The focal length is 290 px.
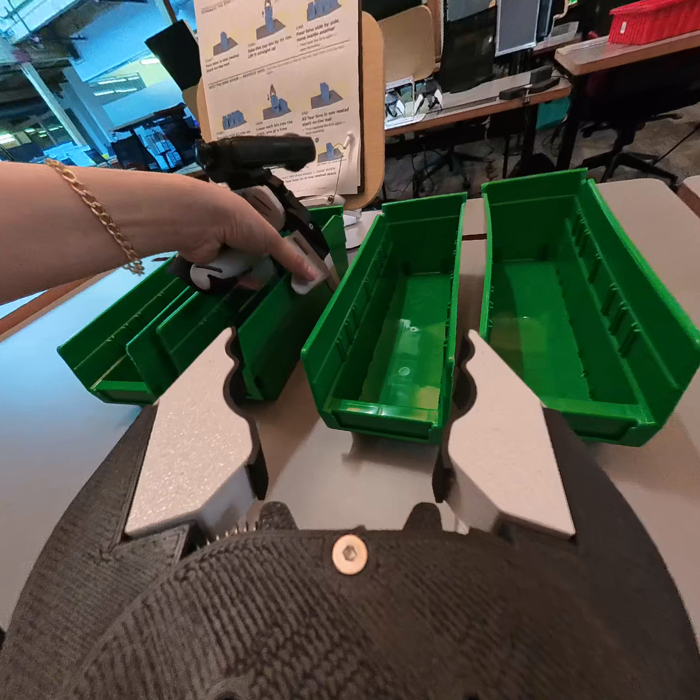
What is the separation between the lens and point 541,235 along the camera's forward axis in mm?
370

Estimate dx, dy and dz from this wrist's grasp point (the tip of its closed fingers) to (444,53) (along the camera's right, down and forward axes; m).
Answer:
(0.797, -2.497, 2.331)

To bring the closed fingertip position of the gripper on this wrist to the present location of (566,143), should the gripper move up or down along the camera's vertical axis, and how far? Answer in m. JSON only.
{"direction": "up", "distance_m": 1.041}

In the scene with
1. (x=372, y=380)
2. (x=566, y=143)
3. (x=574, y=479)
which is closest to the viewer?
(x=574, y=479)

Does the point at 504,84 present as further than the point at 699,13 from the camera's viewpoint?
Yes

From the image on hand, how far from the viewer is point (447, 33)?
2.416m

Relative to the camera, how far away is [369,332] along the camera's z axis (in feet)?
1.057

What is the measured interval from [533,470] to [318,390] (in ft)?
0.567

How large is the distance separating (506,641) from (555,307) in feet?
1.174

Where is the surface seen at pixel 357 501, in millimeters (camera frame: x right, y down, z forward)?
(6, 117, 228)

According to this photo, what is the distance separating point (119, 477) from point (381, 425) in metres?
0.180

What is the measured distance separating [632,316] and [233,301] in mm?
344

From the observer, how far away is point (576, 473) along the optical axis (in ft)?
0.220

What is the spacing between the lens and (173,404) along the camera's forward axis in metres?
0.085

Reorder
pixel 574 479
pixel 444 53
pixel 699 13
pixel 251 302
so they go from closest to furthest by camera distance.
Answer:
pixel 574 479 < pixel 251 302 < pixel 699 13 < pixel 444 53

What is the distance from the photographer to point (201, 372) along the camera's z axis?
97 mm

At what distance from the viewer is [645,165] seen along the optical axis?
1.787 meters

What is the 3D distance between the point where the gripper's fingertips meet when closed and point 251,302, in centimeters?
22.3

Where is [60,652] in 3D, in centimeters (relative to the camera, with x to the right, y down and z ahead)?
(-4.2, 4.4, 4.2)

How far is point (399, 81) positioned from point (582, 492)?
1839 millimetres

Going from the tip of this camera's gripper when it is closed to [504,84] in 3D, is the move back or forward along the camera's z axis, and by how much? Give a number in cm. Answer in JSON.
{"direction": "forward", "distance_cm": 137.6}

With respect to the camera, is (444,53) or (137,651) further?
(444,53)

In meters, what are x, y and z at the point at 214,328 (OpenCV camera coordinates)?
(-0.142, -0.023, 0.307)

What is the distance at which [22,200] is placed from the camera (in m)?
0.153

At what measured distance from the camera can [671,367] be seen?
0.162 metres

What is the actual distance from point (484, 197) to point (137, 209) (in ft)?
1.078

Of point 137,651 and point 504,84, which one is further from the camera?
point 504,84
